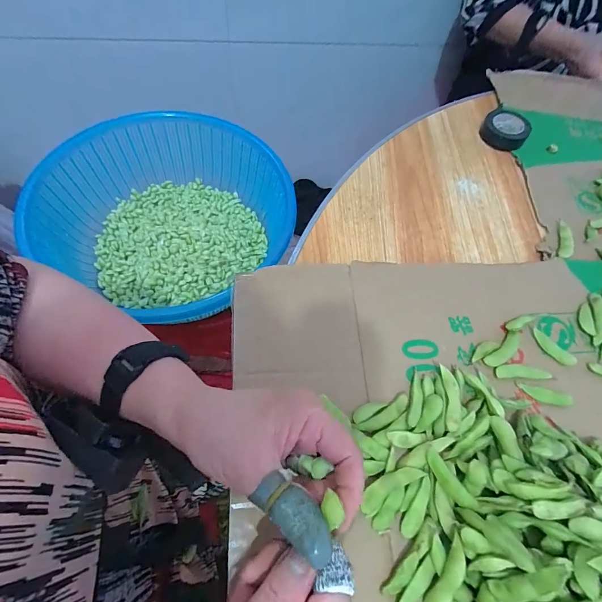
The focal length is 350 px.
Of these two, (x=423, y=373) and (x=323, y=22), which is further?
(x=323, y=22)

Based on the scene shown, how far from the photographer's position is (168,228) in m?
0.613

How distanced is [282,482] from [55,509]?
6.25 inches

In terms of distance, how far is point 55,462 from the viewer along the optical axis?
0.228 meters

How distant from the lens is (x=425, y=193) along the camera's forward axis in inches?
16.83

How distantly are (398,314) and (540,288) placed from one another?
158mm

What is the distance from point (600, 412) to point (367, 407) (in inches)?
8.51

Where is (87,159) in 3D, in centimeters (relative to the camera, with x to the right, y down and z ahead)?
(-36.2, -24.0, 58.7)

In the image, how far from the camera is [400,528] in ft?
0.840

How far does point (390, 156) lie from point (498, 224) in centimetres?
15.6

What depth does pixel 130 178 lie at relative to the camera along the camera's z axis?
65.8 centimetres

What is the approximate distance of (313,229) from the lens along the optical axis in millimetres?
386

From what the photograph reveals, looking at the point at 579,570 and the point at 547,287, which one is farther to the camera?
the point at 547,287

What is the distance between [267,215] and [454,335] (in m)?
0.465

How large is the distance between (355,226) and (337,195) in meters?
0.048

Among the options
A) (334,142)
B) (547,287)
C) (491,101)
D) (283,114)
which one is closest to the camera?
(547,287)

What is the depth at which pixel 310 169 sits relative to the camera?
1338mm

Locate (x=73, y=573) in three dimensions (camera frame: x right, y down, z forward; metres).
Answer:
(-0.166, 0.199, 0.253)

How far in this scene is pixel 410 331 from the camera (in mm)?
333

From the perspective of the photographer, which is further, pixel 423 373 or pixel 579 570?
pixel 423 373

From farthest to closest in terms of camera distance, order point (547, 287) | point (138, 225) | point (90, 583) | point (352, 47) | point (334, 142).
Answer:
1. point (334, 142)
2. point (352, 47)
3. point (138, 225)
4. point (547, 287)
5. point (90, 583)

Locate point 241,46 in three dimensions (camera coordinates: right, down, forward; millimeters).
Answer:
(-138, -591, 806)

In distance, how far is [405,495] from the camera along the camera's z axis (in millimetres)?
265
